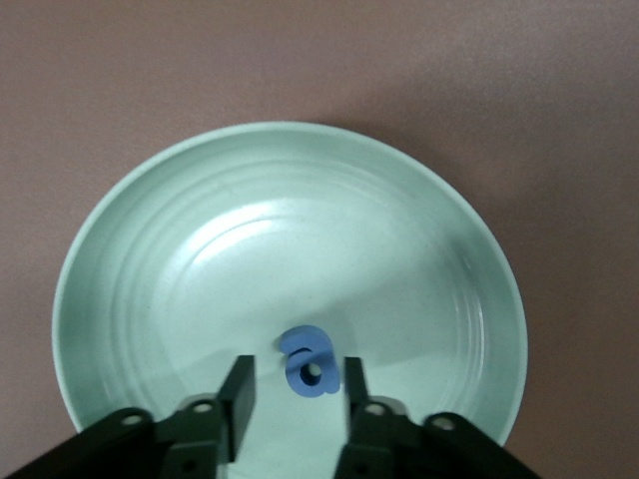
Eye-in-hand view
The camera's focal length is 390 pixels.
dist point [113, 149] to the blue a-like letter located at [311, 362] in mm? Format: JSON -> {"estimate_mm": 132}
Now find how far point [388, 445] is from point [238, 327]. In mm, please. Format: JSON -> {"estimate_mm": 104}
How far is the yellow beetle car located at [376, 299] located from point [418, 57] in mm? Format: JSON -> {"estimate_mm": null}
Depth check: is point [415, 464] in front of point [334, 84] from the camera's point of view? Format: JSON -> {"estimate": true}
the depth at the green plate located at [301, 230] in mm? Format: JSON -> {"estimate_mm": 173}
